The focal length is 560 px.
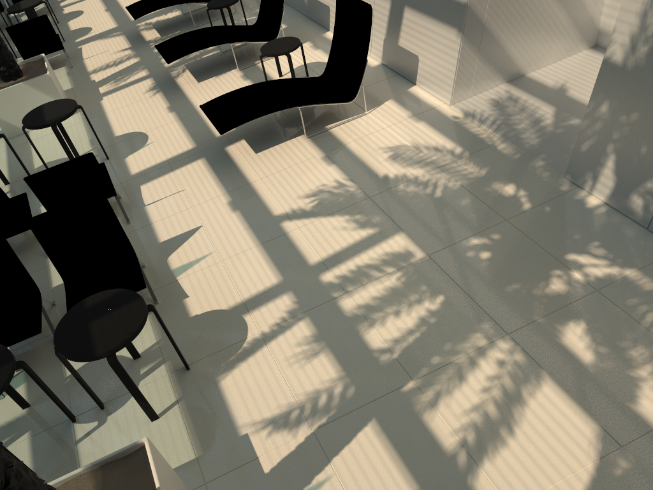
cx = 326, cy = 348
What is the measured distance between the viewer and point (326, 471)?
3.71 metres

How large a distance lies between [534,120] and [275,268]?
11.1 feet

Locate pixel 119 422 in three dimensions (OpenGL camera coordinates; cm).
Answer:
(-161, -58, -432)

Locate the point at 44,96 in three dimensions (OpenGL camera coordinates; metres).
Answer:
(-4.16, 3.71, -8.19)

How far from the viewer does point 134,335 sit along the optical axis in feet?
12.5

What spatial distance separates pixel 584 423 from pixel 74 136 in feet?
25.4

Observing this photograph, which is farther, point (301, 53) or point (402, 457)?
point (301, 53)

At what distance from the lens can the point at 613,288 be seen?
430 cm

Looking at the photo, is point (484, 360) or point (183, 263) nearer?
point (484, 360)

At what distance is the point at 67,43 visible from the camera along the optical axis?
11.0 m

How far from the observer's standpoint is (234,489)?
12.3 feet

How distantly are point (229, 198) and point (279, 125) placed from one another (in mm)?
1576

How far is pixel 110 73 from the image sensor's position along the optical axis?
9.43 metres

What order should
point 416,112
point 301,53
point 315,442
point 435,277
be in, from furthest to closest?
1. point 301,53
2. point 416,112
3. point 435,277
4. point 315,442

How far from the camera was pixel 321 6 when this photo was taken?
8.92 meters

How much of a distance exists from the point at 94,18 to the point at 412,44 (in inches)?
328

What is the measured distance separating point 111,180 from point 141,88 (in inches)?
106

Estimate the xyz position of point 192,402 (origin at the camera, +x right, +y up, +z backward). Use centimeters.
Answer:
(-104, -42, -432)

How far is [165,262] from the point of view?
559 cm

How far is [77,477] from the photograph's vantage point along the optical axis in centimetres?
329

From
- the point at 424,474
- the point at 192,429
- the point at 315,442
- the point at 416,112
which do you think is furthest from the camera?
the point at 416,112

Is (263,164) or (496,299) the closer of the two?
(496,299)

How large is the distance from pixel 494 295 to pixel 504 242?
2.22 ft
